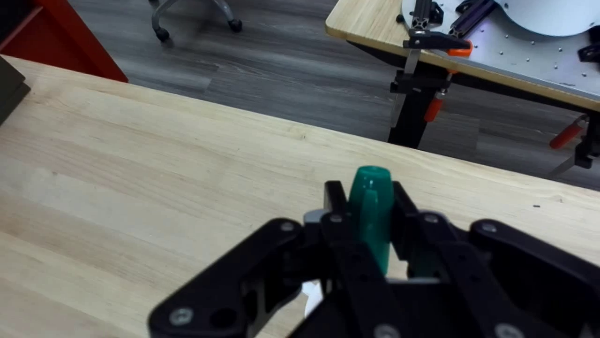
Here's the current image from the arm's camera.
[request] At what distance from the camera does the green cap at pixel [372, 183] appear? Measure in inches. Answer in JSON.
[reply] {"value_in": 6.0}
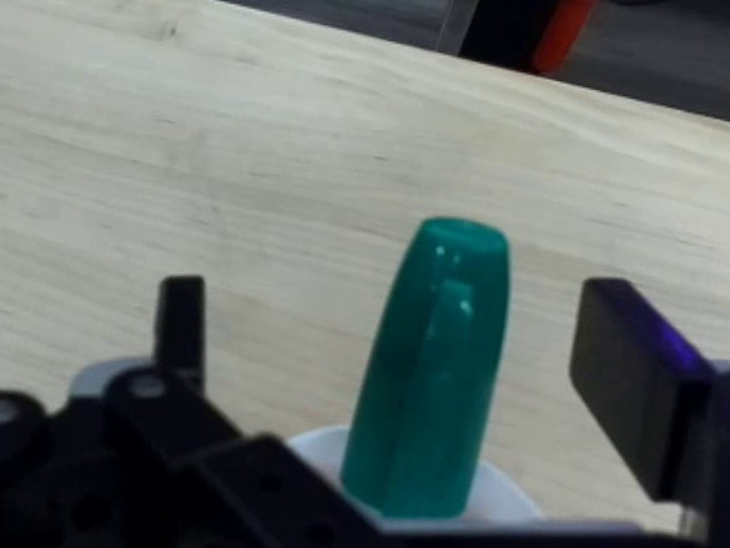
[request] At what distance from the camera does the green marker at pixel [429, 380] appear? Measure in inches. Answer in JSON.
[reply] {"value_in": 5.7}
